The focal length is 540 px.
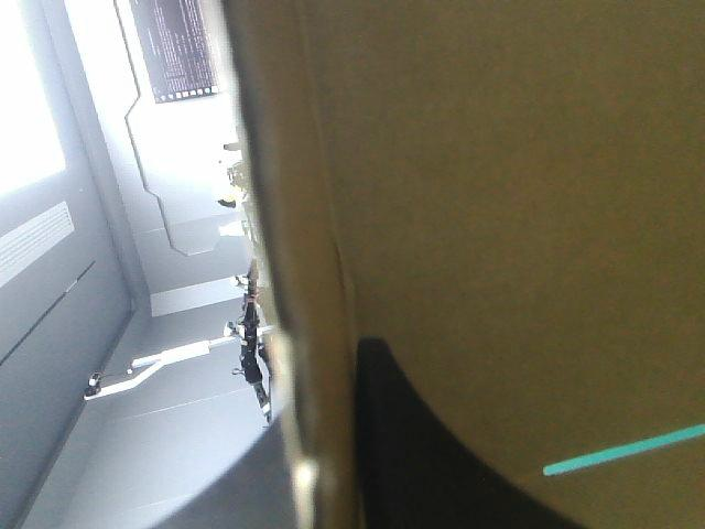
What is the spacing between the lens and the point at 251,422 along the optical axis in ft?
11.55

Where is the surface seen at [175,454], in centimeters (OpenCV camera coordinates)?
(-104.5, 132.0, 333.5)

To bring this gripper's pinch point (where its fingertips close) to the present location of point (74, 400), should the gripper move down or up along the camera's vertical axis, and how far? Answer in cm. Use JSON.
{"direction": "down", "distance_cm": 102.8}

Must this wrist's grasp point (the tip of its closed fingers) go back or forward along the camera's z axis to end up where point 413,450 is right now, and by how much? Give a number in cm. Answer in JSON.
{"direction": "back", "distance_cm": 4.5}

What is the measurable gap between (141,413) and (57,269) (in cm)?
108.8

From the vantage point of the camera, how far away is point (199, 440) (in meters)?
3.42

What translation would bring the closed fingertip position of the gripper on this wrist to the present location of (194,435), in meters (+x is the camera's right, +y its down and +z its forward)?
(-0.969, 1.220, 3.336)

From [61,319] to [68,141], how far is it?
3.803ft

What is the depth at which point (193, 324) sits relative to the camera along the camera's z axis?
4.41m

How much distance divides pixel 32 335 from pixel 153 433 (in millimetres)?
951

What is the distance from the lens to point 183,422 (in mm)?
3552

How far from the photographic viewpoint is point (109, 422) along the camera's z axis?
3.60 m

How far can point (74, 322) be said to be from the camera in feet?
11.84

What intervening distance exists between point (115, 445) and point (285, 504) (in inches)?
152.51

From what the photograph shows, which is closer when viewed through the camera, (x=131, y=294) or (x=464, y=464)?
(x=464, y=464)

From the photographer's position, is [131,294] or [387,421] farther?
[131,294]

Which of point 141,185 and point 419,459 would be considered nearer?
point 419,459

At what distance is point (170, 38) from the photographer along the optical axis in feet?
12.18

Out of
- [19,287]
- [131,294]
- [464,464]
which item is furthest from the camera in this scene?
[131,294]

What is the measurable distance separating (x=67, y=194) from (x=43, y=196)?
0.25m

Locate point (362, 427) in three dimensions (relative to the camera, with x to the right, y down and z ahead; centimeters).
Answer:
(0.3, 3.3, 9.5)

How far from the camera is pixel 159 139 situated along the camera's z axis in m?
4.00

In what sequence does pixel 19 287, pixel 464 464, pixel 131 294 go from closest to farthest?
pixel 464 464, pixel 19 287, pixel 131 294

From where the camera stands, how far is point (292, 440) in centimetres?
7.9

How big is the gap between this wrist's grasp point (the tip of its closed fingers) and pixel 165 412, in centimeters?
389.0

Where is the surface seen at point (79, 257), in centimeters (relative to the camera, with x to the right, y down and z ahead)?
(-180.1, 13.4, 368.9)

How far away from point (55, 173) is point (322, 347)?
386.2cm
